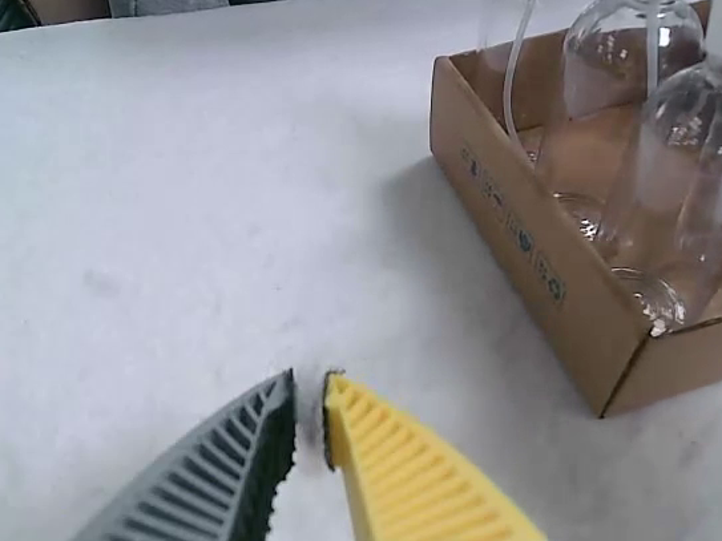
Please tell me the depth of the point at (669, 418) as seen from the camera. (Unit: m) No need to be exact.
0.21m
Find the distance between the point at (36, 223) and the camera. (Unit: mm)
288mm
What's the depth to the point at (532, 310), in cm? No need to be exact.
24cm
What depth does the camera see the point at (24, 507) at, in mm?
194mm
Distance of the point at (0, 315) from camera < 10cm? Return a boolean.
False
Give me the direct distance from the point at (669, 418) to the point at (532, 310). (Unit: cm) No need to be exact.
6cm
